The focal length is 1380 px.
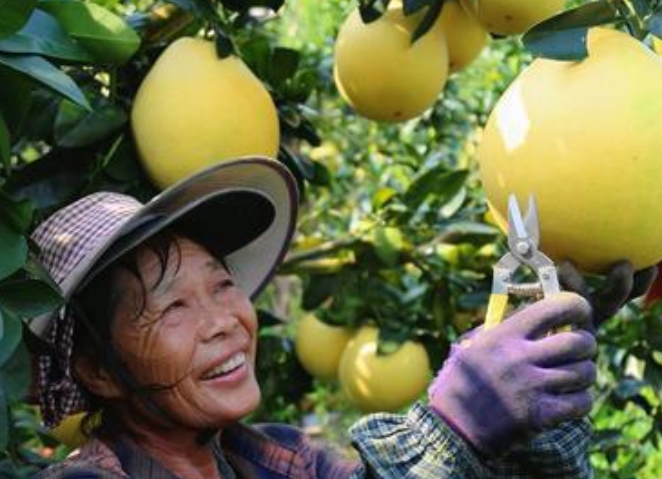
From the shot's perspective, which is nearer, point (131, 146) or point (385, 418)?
point (385, 418)

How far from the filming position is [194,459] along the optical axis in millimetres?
1806

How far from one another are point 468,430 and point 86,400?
30.3 inches

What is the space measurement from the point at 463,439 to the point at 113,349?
0.65 metres

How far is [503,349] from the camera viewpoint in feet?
4.01

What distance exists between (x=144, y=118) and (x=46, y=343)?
44 cm

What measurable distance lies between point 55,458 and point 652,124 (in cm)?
168

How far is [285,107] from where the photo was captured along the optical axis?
2424mm

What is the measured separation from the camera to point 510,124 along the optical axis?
1390mm

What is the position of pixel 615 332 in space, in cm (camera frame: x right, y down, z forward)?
(61, 20, 294)

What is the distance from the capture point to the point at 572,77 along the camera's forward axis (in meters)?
1.34

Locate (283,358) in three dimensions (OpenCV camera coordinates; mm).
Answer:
(-115, 290, 3352)

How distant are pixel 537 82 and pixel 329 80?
233 centimetres

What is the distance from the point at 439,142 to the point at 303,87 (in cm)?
155

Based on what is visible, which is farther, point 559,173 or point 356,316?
point 356,316

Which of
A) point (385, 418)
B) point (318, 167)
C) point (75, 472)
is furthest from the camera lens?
point (318, 167)

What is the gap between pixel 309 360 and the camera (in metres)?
3.18

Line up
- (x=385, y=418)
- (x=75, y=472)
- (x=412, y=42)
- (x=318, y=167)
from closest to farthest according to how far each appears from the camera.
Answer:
1. (x=385, y=418)
2. (x=75, y=472)
3. (x=412, y=42)
4. (x=318, y=167)

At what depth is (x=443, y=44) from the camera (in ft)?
6.72

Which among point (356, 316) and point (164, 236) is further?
point (356, 316)

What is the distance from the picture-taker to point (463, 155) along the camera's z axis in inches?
195

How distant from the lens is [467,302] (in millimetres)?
2634

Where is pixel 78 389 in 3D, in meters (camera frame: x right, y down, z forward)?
(-0.33, 0.20, 1.81)
